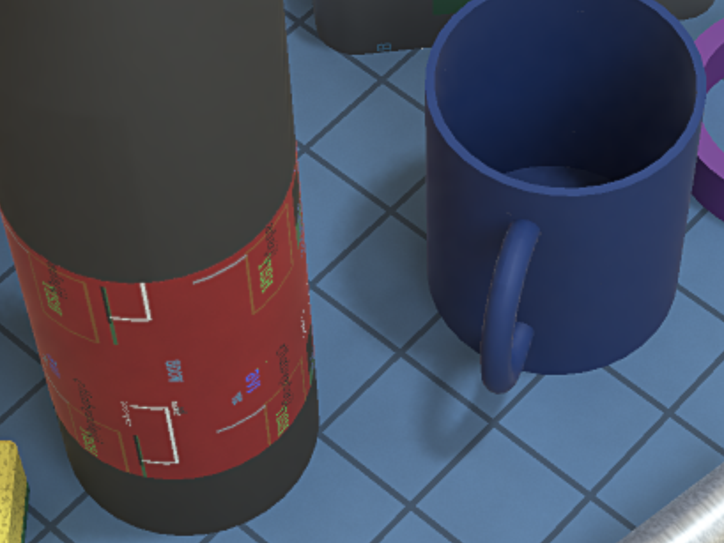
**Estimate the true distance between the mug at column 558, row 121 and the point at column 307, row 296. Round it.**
Roughly 0.15 m in a straight line.

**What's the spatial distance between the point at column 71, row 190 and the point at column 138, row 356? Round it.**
I'd say 0.08 m.

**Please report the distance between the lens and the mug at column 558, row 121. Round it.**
The depth is 0.84 m.

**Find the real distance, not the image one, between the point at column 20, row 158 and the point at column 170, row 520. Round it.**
Close to 0.19 m.

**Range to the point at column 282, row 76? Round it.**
0.64 m.

